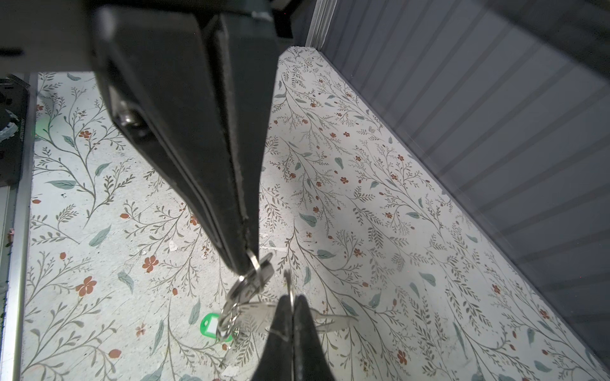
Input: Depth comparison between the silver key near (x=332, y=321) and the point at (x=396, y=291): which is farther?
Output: The point at (x=396, y=291) is the farther one.
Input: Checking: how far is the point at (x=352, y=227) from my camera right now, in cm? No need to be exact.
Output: Depth: 39 cm.
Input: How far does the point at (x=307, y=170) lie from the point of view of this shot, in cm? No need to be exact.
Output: Depth: 43 cm.
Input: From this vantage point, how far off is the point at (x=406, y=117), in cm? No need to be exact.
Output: Depth: 59 cm.
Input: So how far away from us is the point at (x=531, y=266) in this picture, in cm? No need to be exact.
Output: 44 cm.
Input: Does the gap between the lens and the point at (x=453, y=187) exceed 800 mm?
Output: no
